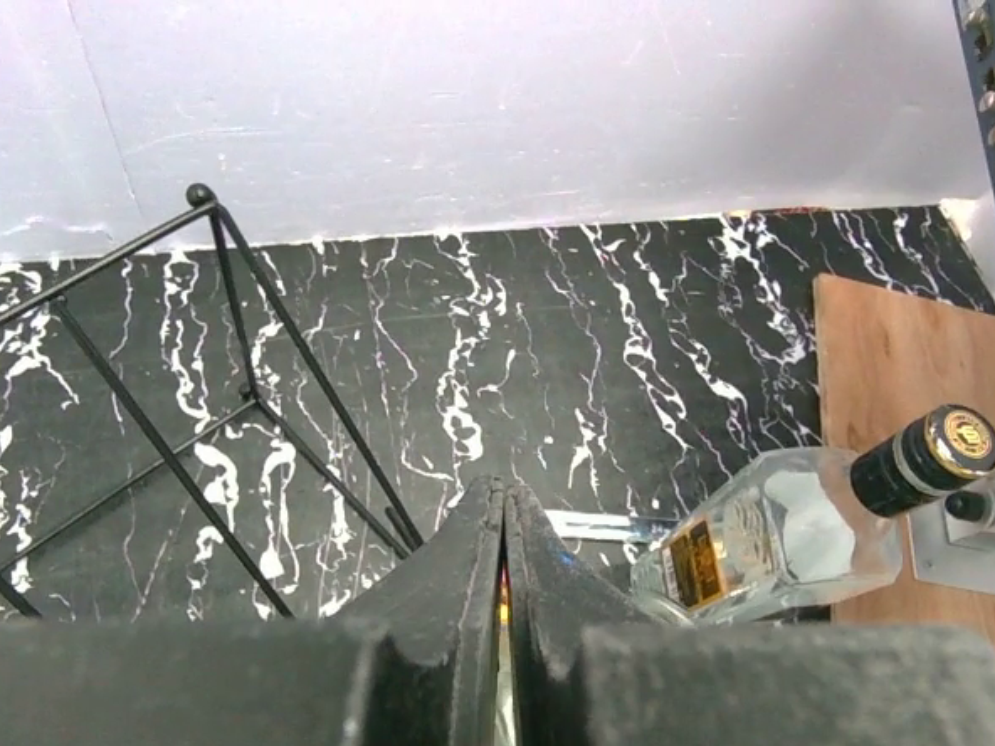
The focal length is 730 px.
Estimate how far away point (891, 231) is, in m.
0.71
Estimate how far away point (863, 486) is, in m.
0.29
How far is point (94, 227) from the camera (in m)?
0.51
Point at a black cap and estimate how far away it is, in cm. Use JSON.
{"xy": [938, 454], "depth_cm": 25.4}
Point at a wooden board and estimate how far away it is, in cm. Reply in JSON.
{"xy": [915, 353], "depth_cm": 62.4}
